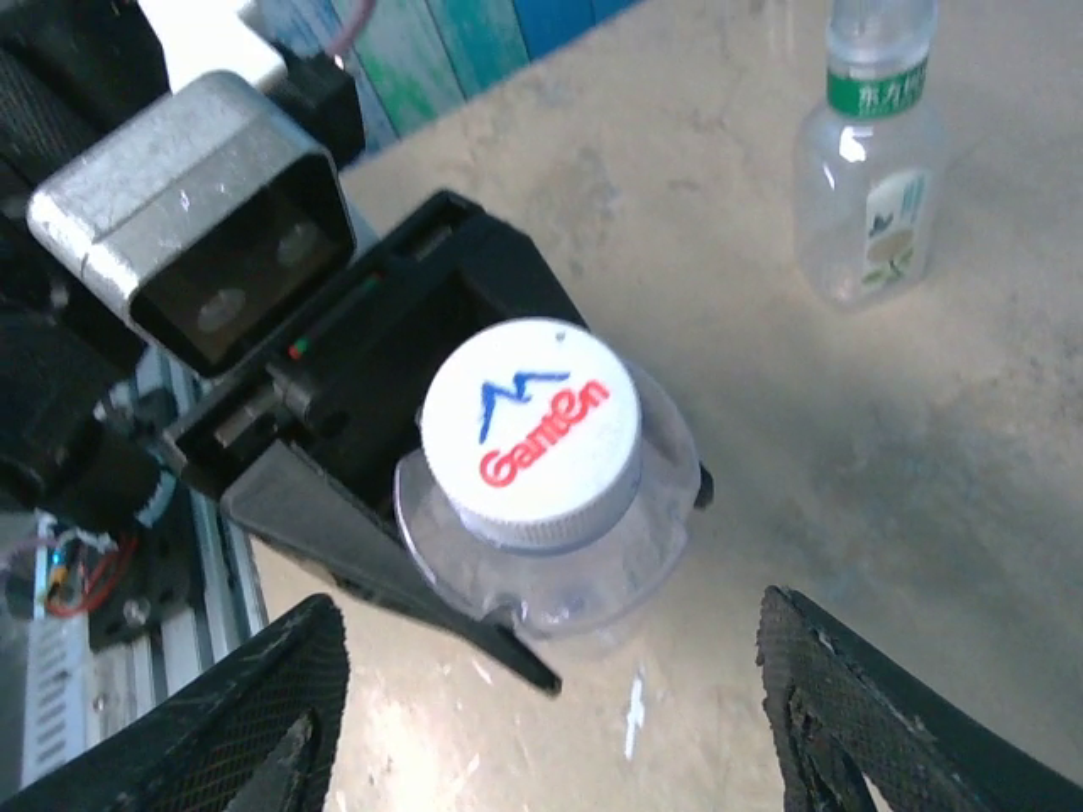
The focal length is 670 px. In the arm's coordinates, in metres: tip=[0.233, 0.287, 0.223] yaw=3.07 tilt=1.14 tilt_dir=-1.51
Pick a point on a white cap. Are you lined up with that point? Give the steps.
White cap: pixel (532, 406)
Where the gripper would land if lowered straight down: (702, 794)
Error right in the image ≈ 0.003 m
Error up in the image ≈ 0.024 m
Image right, in the arm's axes = (cos(yaw), sin(yaw)) = (cos(3.07), sin(3.07)) = (-0.997, 0.072)
Image up, in the arm's axes = (-sin(yaw), cos(yaw)) = (-0.072, -0.997)
Move = error right × image right + error up × image up = 0.003 × (-0.997, 0.072) + 0.024 × (-0.072, -0.997) = (-0.005, -0.024) m
New position = tip + move = (0.233, 0.287) + (-0.005, -0.024) = (0.228, 0.263) m
Length of the move = √((-0.005)² + (-0.024)²) = 0.025 m
Lined up (within 0.02 m)? 0.025 ≥ 0.02, so no
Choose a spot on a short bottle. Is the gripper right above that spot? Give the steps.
Short bottle: pixel (870, 153)
Where the gripper would land if lowered straight down: (702, 794)
Error right in the image ≈ 0.117 m
Error up in the image ≈ 0.236 m
Image right, in the arm's axes = (cos(yaw), sin(yaw)) = (cos(3.07), sin(3.07)) = (-0.997, 0.072)
Image up, in the arm's axes = (-sin(yaw), cos(yaw)) = (-0.072, -0.997)
Move = error right × image right + error up × image up = 0.117 × (-0.997, 0.072) + 0.236 × (-0.072, -0.997) = (-0.134, -0.227) m
New position = tip + move = (0.233, 0.287) + (-0.134, -0.227) = (0.099, 0.060) m
Length of the move = √((-0.134)² + (-0.227)²) = 0.264 m
Lined up (within 0.02 m)? 0.264 ≥ 0.02, so no
